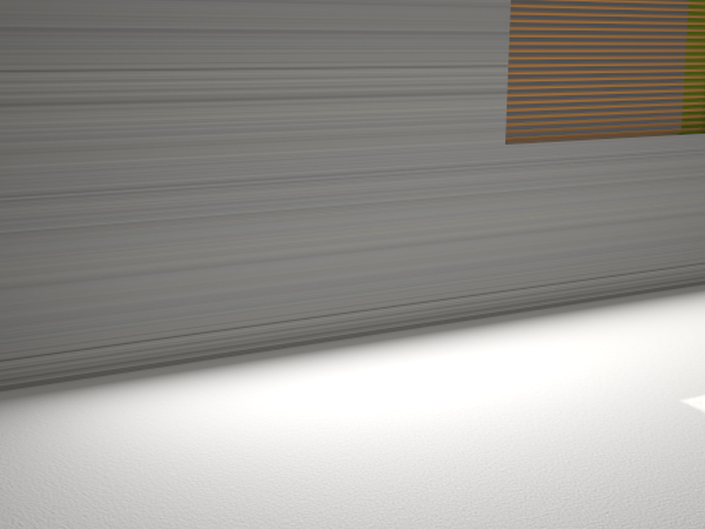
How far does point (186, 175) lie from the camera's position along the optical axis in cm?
388

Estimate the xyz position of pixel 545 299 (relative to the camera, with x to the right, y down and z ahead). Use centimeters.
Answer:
(76, 14, 496)

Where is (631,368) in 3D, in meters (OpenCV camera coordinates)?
(0.91, 0.34, 4.13)

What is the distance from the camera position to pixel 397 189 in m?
4.41

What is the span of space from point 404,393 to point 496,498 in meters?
0.84

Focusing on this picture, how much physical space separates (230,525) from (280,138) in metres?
1.68

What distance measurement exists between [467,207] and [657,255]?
1.11m

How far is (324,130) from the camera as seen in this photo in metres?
4.17

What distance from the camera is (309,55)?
161 inches

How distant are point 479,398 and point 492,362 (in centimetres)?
42

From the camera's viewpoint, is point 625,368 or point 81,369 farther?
point 625,368

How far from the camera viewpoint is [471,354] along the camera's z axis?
4.23 metres

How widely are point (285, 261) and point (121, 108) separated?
82cm

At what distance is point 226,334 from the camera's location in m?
4.07

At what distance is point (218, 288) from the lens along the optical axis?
4.02 meters

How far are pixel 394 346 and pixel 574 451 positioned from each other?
3.63 ft

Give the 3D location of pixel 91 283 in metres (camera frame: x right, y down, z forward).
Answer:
(-0.81, 0.06, 3.74)

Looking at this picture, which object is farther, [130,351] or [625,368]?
[625,368]

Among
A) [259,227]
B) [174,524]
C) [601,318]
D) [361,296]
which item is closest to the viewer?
[174,524]

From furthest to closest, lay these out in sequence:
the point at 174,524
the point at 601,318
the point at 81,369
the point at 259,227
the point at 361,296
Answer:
the point at 601,318, the point at 361,296, the point at 259,227, the point at 81,369, the point at 174,524

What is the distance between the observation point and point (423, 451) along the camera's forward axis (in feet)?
10.7

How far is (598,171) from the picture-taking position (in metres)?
5.02

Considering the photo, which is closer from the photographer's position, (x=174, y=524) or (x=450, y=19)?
(x=174, y=524)
